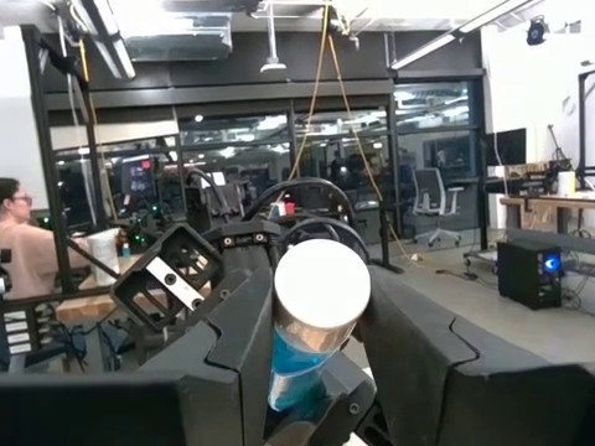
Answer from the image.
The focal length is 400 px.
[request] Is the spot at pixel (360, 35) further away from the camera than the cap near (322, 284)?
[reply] Yes
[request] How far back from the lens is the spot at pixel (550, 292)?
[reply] 322.3 centimetres
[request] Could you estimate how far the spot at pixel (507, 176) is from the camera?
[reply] 370.9 centimetres
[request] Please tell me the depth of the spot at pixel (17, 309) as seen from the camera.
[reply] 148.2 centimetres
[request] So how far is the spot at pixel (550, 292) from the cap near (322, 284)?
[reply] 374.2 centimetres
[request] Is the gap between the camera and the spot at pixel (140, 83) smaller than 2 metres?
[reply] No
